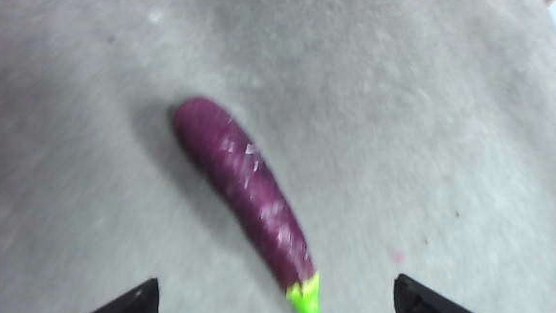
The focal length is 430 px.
the eggplant L-R distance from jaws	0.9 inches to the left
